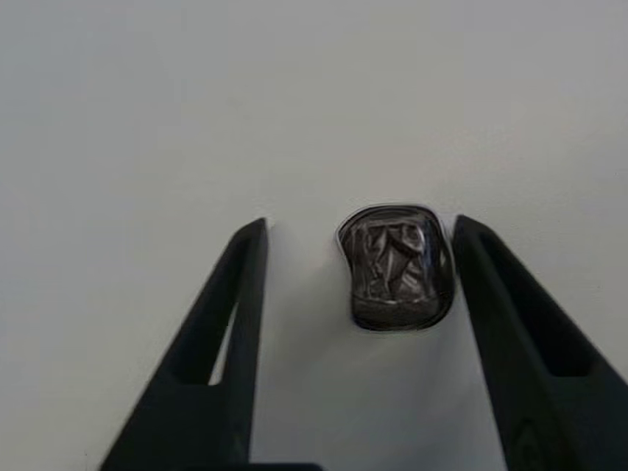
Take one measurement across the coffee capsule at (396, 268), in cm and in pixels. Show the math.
Physical size ≈ 2.7 cm
Edge pixels: (350, 276), (450, 259)
Size in the image = sqrt((450 - 350)^2 + (276 - 259)^2) = 101 px
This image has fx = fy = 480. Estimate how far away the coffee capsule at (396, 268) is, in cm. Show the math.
Distance from the camera = focal length * physical size / size in the image = 480 * 2.7 / 101 = 12.8 cm
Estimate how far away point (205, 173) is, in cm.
14.2
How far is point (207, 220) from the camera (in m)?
0.140
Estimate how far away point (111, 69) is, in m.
0.148
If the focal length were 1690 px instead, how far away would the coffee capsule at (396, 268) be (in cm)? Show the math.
Distance from the camera = focal length * physical size / size in the image = 1690 * 2.7 / 101 = 45.2 cm
